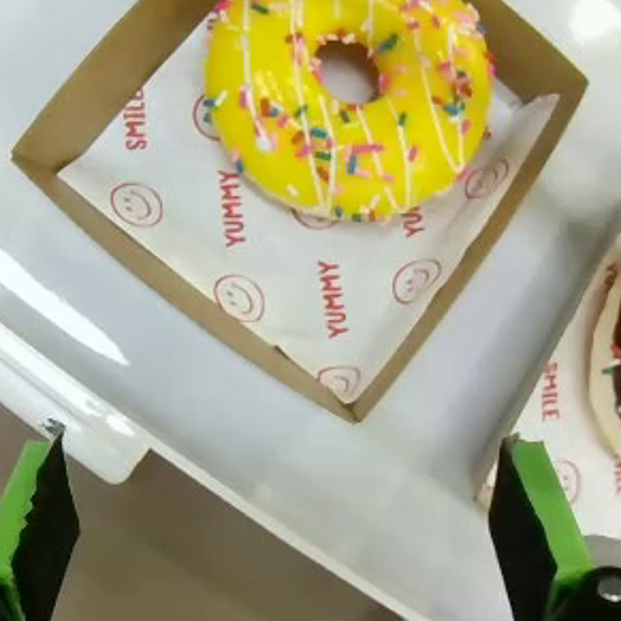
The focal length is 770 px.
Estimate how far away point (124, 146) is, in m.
0.25
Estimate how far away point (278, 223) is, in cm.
25.0
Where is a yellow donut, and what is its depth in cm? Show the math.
Pixel: (340, 158)
Edges: (205, 68), (488, 92)
Apparent span = sqrt((488 - 205)**2 + (92 - 68)**2) = 284 px
True span ~ 8.9 cm
Depth = focal length * true span / apparent span = 770 * 8.9 / 284 = 24.1 cm
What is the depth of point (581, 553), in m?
0.11
